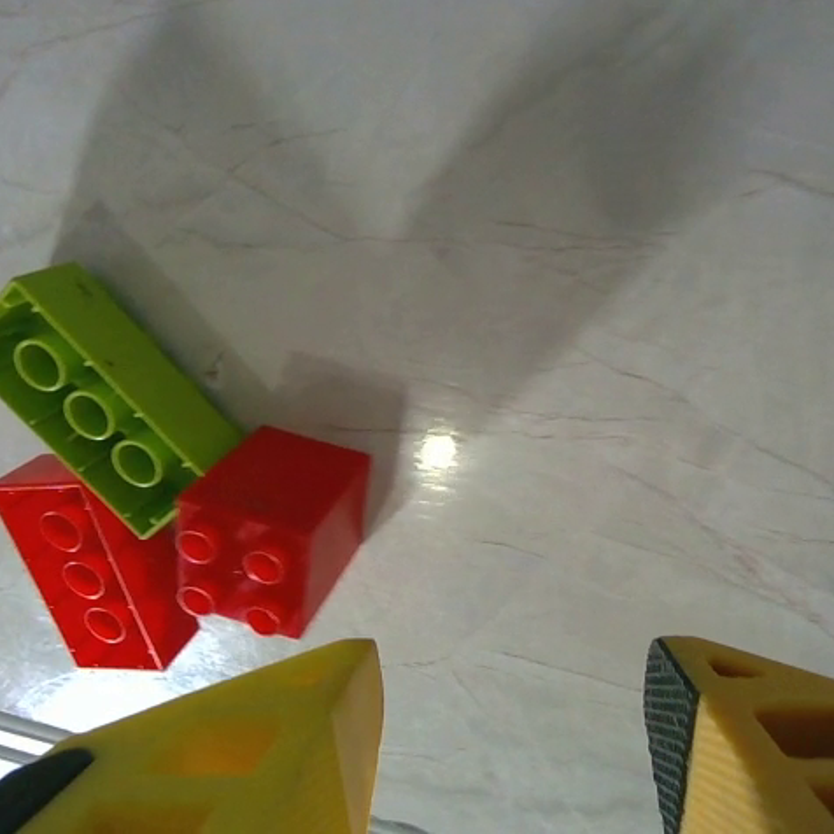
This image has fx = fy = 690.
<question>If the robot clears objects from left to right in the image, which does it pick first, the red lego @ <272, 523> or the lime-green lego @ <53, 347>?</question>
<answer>the lime-green lego</answer>
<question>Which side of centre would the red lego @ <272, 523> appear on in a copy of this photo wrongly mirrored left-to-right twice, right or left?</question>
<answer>left</answer>
